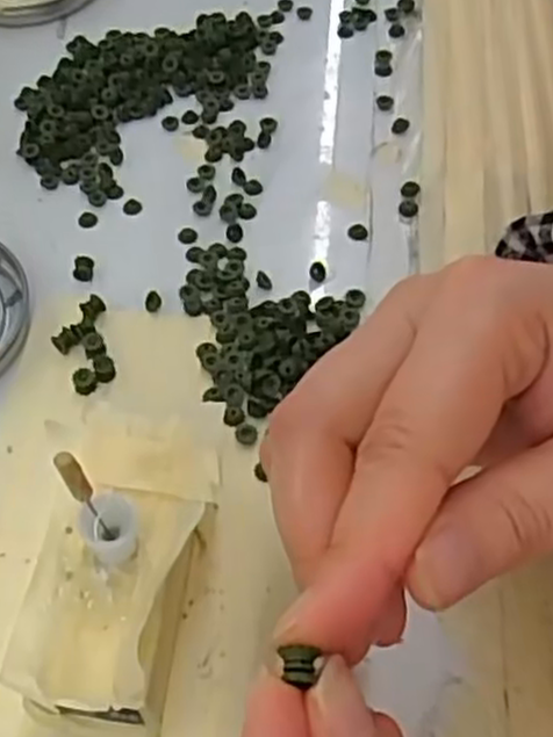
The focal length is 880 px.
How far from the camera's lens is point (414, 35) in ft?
1.295

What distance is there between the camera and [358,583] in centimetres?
15.9

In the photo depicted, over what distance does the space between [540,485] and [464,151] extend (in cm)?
20.2

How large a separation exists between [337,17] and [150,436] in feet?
0.808

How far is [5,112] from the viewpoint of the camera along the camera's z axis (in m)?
0.360

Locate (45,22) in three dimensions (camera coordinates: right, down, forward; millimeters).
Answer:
(-107, -161, 401)

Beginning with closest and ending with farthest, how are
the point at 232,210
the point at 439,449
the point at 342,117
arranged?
1. the point at 439,449
2. the point at 232,210
3. the point at 342,117

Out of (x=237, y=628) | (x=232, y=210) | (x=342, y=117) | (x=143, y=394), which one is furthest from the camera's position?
(x=342, y=117)

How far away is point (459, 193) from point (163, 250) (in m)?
0.114

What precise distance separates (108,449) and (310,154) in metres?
0.171

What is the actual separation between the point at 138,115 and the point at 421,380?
23.5cm

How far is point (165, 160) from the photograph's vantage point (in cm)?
35.1

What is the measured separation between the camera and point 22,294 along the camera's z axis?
0.308 m

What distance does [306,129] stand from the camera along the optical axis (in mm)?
362

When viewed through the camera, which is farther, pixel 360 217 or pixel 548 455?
pixel 360 217

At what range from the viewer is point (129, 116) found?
0.363m

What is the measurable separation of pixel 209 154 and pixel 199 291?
72 mm

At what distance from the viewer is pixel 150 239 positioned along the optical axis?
0.327m

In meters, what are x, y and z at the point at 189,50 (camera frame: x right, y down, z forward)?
(-0.038, -0.137, 0.377)

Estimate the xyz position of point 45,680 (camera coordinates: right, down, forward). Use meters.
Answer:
(-0.054, 0.073, 0.201)

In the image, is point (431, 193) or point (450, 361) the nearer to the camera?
point (450, 361)

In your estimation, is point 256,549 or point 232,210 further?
point 232,210

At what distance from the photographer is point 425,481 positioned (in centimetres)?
16.6
